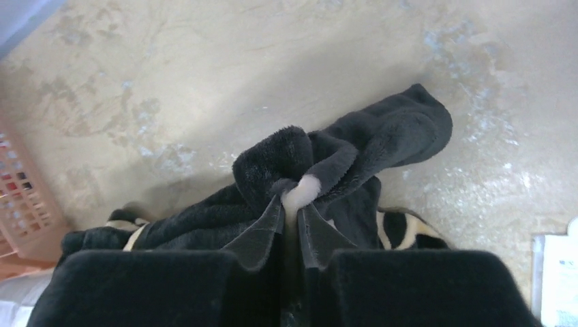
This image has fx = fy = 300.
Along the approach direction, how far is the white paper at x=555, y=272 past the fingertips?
The gripper's remaining advance to be level with the white paper at x=555, y=272 is 2.6 cm.

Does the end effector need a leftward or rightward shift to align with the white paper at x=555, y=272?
To grasp the white paper at x=555, y=272, the jaws have to slide right.

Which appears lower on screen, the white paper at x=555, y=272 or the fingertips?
The white paper at x=555, y=272 is lower in the camera image.

